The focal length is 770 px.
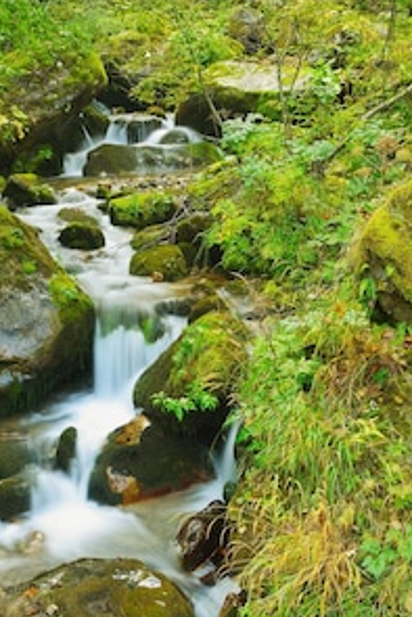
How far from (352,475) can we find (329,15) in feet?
19.6

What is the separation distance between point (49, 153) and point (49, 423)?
8.71 meters

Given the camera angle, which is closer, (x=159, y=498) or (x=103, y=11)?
(x=159, y=498)

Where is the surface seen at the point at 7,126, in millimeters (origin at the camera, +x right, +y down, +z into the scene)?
(-3240, -2895, 12954)

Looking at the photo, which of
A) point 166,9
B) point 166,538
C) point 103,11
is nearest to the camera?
point 166,538

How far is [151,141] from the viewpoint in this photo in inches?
694

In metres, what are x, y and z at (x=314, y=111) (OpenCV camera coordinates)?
(1.11, -1.98, 8.35)

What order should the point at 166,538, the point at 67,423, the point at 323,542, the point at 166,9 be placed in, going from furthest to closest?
1. the point at 166,9
2. the point at 67,423
3. the point at 166,538
4. the point at 323,542

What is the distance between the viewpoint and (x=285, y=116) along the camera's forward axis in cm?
782

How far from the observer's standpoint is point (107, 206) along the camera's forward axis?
13.6m

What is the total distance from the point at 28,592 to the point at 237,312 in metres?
3.76

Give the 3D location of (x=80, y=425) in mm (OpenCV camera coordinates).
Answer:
(-1423, 1330, 8541)

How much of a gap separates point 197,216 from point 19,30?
14.3 ft

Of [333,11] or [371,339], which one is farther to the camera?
[333,11]

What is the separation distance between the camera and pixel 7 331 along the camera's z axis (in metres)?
8.87

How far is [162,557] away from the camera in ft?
21.0

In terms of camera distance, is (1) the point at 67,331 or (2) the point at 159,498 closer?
(2) the point at 159,498

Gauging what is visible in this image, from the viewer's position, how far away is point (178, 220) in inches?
454

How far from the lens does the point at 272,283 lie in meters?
7.05

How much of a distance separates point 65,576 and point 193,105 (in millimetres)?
13398

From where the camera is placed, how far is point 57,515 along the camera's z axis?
23.6 feet

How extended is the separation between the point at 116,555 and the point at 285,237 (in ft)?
10.6

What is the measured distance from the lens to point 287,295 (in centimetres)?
686
